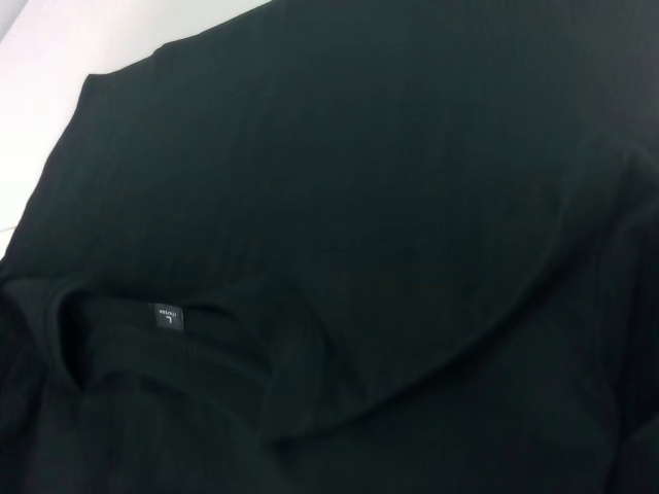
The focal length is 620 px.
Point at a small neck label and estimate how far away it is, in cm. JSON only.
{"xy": [167, 314], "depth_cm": 35.9}
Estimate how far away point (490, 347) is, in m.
0.260
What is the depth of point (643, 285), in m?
0.242
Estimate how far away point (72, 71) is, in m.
0.716
